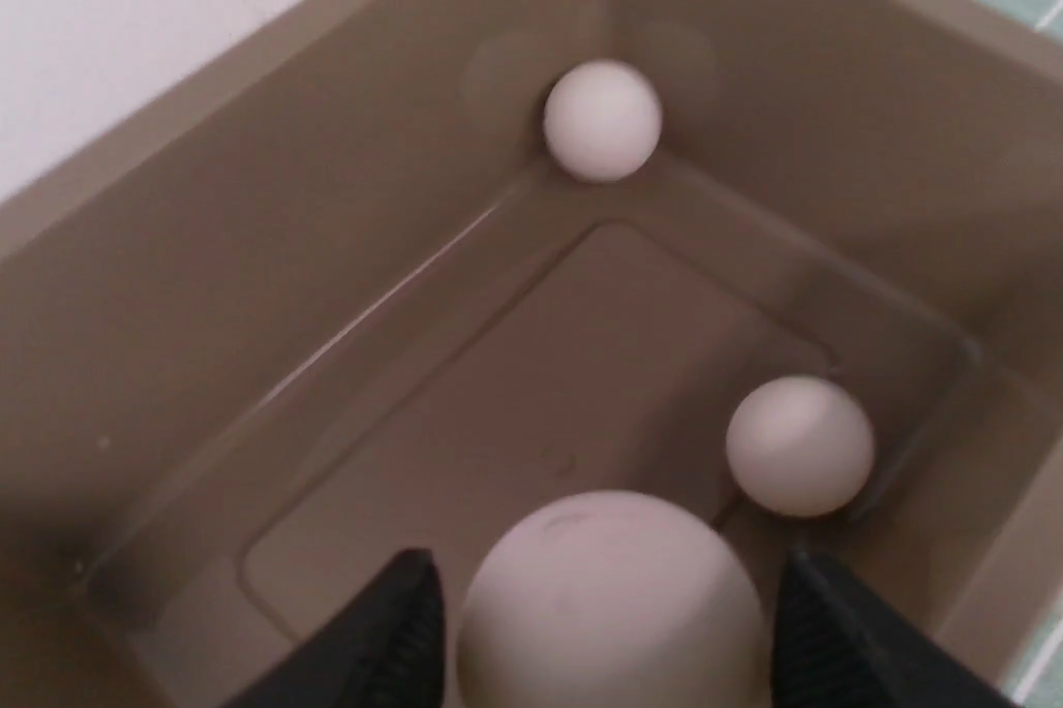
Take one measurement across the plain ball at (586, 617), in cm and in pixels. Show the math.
Real size ≈ 4.0 cm
Endpoints: (462, 617), (762, 617)
Size in the image = 762 − 462 = 300 px
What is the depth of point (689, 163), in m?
0.346
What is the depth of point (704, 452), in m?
0.306
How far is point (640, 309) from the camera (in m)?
0.335
